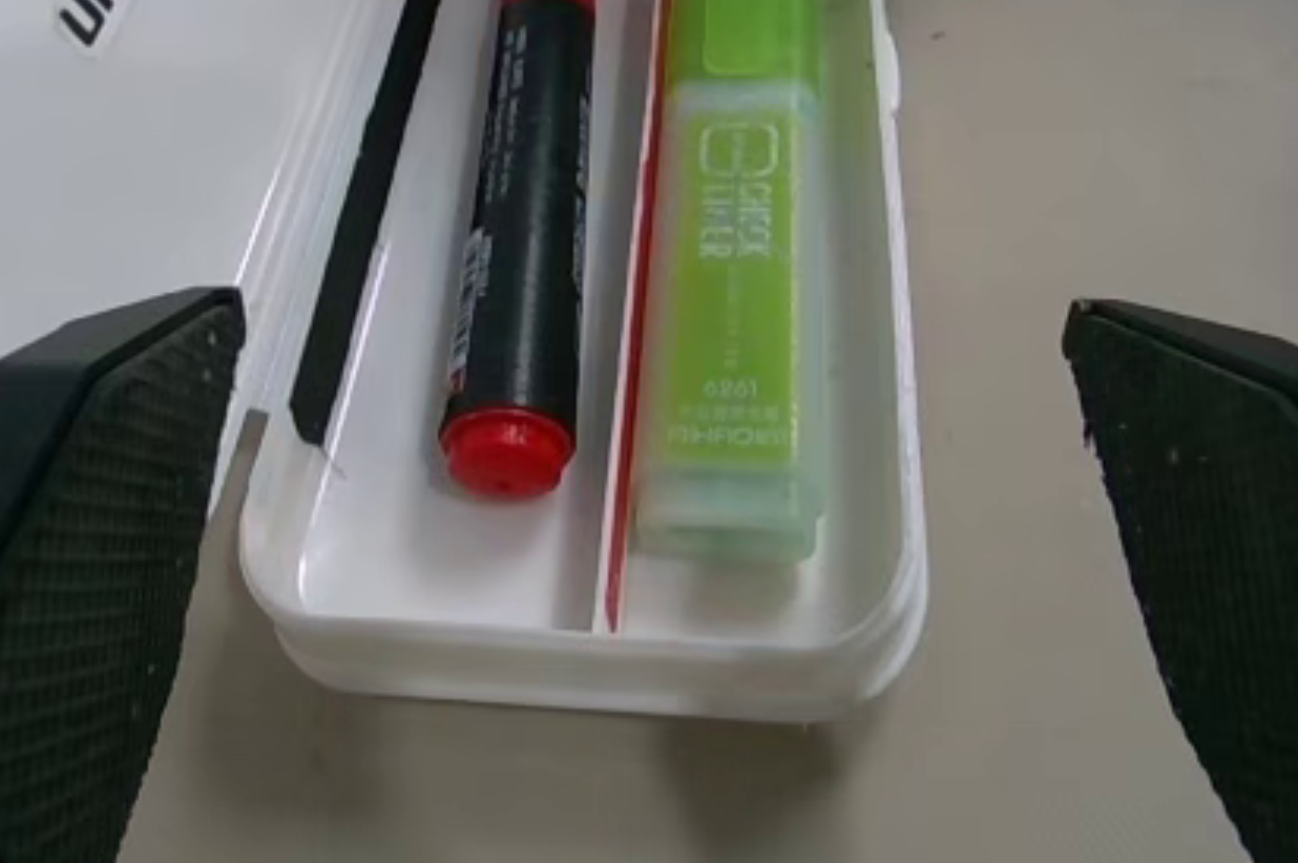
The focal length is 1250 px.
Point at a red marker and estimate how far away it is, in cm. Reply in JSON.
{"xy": [515, 196], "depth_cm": 19.3}
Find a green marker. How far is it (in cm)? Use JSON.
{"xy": [729, 244], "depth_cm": 18.3}
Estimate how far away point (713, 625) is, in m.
0.158
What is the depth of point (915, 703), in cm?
15.6
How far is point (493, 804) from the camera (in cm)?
15.7
